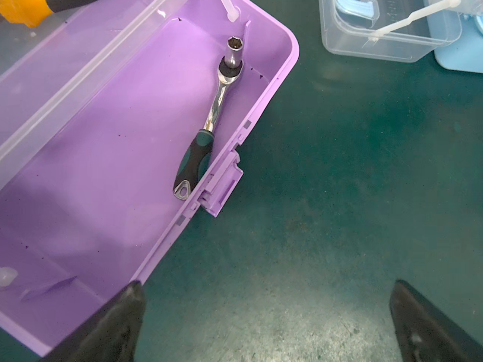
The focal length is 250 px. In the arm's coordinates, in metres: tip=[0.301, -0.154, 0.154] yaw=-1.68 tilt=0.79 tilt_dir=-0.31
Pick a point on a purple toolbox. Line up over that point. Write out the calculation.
Purple toolbox: pixel (85, 220)
Spot straight below the gripper: (238, 265)
Offset right in the image ≈ -0.134 m
Offset up in the image ≈ 0.036 m
Image right, in the arm's axes = (cos(yaw), sin(yaw)) = (cos(-1.68), sin(-1.68)) = (-0.109, -0.994)
Image up, in the arm's axes = (-sin(yaw), cos(yaw)) = (0.994, -0.109)
Move = offset right × image right + offset up × image up = -0.134 × (-0.109, -0.994) + 0.036 × (0.994, -0.109) = (0.050, 0.129) m
New position = tip + move = (0.301, -0.154) + (0.050, 0.129) = (0.351, -0.025) m
Length of the move = √(0.050² + 0.129²) = 0.138 m
Lined up to begin with (within 0.02 m)? 0.138 ≥ 0.02, so no
